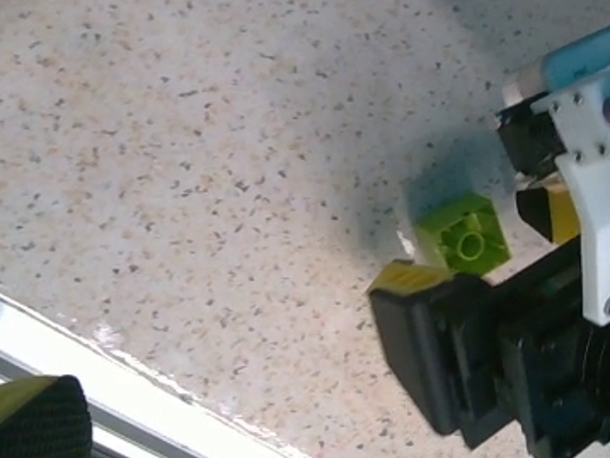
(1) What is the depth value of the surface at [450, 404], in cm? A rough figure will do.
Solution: roughly 23 cm
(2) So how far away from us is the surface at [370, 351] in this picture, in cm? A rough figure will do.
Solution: roughly 31 cm
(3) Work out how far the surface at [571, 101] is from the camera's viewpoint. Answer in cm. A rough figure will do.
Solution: roughly 17 cm
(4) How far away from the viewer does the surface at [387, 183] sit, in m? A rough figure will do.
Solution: roughly 0.29 m
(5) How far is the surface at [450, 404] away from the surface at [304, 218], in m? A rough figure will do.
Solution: roughly 0.10 m
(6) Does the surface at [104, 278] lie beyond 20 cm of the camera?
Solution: yes
